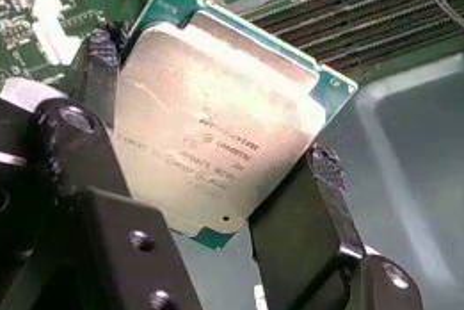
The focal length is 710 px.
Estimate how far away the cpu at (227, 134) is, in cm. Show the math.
Actual size: about 4.3 cm
Edge pixels: (117, 72), (291, 170)
Size in pixels = sqrt((291 - 117)^2 + (170 - 72)^2) = 200 px
Depth = focal length * actual size / size in pixels = 710 * 4.3 / 200 = 15.3 cm
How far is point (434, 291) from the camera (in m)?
0.215
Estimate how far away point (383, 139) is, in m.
0.288
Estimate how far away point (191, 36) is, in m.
0.137
